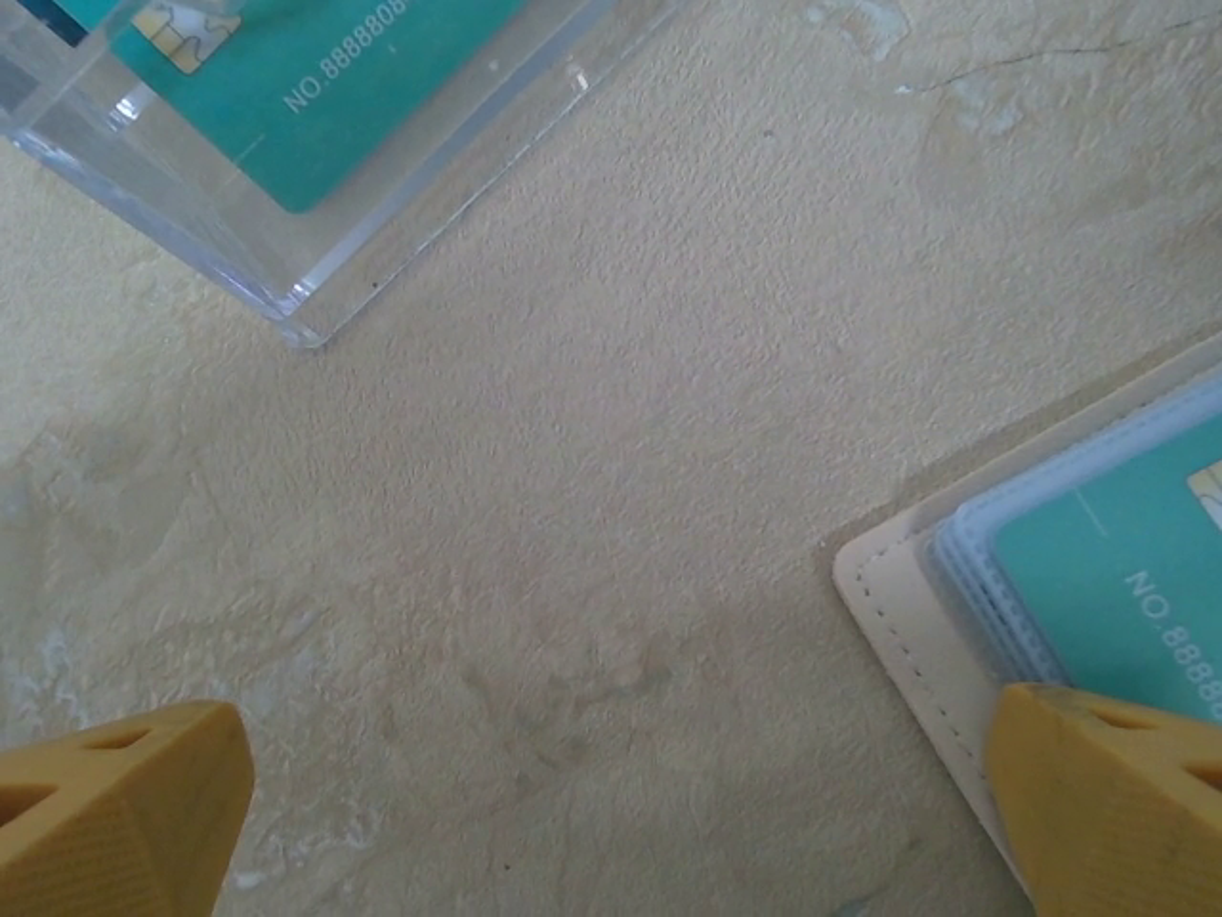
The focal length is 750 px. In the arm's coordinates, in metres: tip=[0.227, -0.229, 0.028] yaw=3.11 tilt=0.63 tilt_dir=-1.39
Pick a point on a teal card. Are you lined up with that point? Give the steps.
Teal card: pixel (1114, 564)
Going straight down, the gripper lands at: (624, 705)
Error right in the image ≈ 0.061 m
Error up in the image ≈ 0.020 m
Image right, in the arm's axes = (cos(yaw), sin(yaw)) = (cos(3.11), sin(3.11)) = (-1.000, 0.032)
Image up, in the arm's axes = (-sin(yaw), cos(yaw)) = (-0.032, -1.000)
Move = error right × image right + error up × image up = 0.061 × (-1.000, 0.032) + 0.020 × (-0.032, -1.000) = (-0.062, -0.018) m
Target = tip + move = (0.227, -0.229) + (-0.062, -0.018) = (0.165, -0.247) m
Distance to move = √((-0.062)² + (-0.018)²) = 0.065 m
Lined up (within 0.02 m)? 0.065 ≥ 0.02, so no
